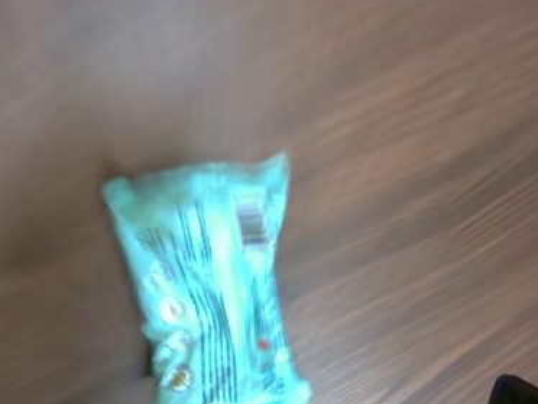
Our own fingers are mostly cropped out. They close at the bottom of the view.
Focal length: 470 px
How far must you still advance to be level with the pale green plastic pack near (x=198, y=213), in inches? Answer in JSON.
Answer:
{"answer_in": 4.7}
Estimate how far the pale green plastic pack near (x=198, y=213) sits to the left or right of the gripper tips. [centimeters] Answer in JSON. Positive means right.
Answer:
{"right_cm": -1.4}
